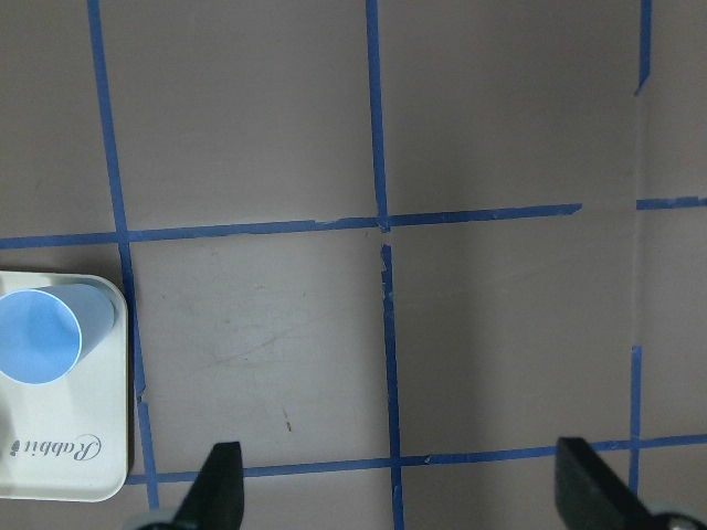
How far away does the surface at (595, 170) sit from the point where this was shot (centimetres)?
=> 47.4 centimetres.
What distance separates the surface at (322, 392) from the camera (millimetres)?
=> 496 millimetres.
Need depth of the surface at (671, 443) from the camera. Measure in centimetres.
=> 51.5 centimetres.
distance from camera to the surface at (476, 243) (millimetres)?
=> 480 millimetres.
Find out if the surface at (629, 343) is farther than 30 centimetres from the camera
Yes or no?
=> Yes.
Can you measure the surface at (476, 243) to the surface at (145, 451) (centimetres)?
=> 37.8 centimetres.
